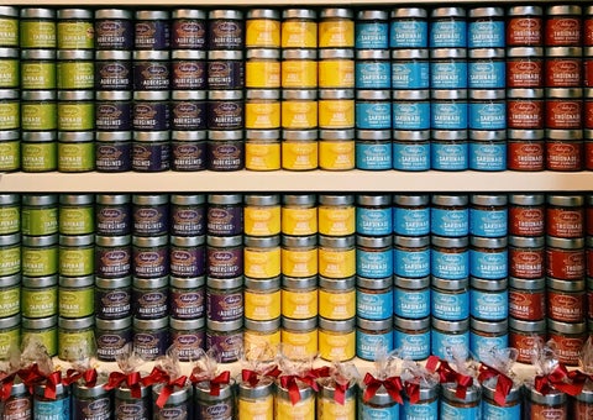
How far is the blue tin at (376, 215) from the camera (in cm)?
147.4
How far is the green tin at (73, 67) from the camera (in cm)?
142.8
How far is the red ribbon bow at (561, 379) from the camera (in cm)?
133.3
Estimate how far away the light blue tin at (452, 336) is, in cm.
148.1
